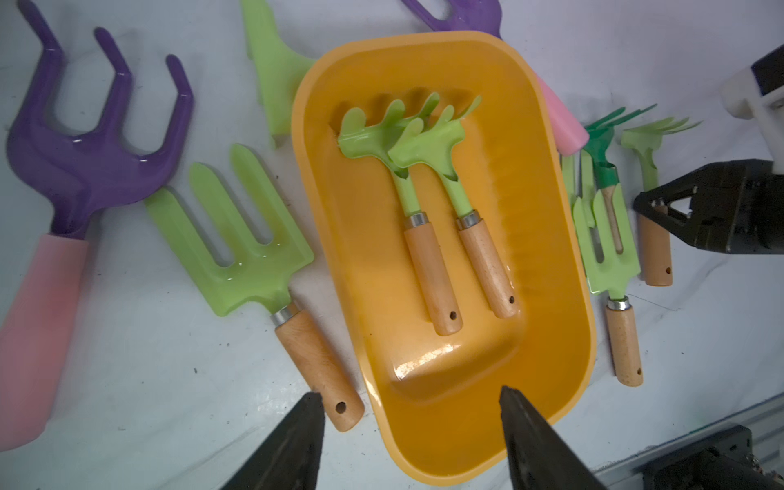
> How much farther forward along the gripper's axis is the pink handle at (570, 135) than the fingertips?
Still 7.6 in.
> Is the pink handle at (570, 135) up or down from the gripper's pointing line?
Shift up.
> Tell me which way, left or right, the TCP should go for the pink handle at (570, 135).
right
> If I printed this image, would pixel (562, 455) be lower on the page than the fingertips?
Yes.
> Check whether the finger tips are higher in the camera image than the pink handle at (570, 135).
No.
